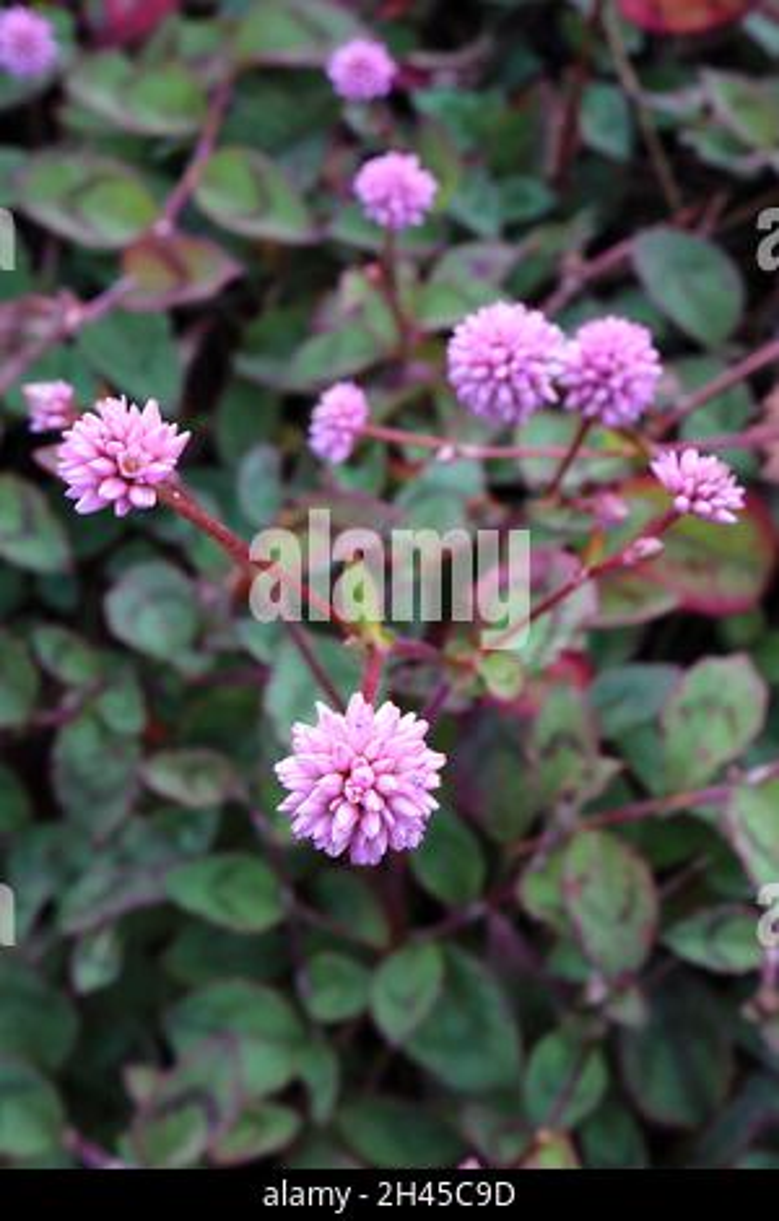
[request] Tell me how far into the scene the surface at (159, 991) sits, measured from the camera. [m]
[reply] Somewhere near 0.213 meters.
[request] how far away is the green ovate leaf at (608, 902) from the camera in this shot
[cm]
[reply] About 19.2 centimeters.
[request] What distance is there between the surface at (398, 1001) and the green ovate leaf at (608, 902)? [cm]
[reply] roughly 1.9 centimeters
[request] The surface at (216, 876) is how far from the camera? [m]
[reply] Roughly 0.203 meters from the viewpoint.
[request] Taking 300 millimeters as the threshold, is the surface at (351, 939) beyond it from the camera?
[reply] nope
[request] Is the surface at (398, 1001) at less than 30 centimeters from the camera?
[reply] yep
